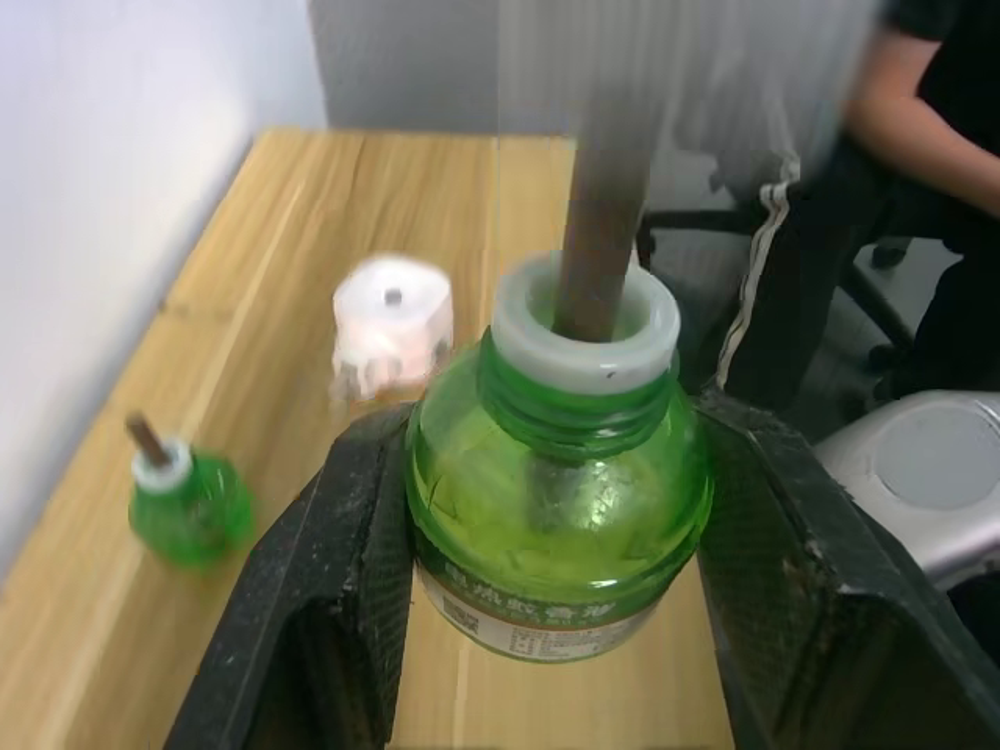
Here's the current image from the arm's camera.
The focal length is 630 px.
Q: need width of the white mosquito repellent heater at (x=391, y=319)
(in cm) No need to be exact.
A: About 6 cm across.
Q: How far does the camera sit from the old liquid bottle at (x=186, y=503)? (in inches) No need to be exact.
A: That's 10 in.
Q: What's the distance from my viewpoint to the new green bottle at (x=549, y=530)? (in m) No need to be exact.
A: The new green bottle at (x=549, y=530) sits about 0.07 m away.
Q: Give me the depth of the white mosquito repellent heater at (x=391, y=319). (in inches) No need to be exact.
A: 12 in from the camera.
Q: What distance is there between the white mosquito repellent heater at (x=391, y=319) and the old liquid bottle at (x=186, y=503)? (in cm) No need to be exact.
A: Around 12 cm, point to point.
